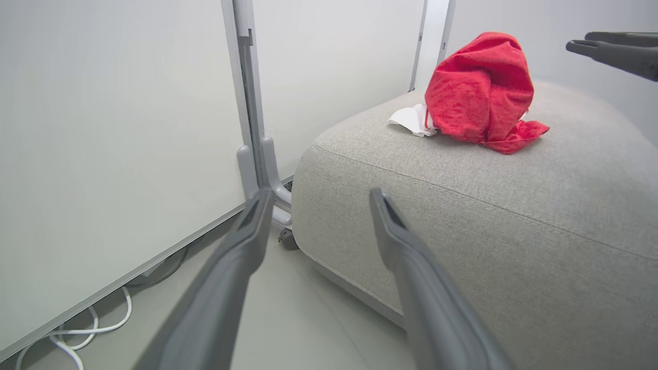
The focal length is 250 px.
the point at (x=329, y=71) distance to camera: 0.81 m
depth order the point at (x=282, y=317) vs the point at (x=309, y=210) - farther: The point at (x=282, y=317)
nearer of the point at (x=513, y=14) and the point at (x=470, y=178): The point at (x=470, y=178)
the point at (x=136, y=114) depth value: 0.42 m
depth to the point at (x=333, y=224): 0.40 m
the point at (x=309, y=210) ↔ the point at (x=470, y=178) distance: 0.25 m
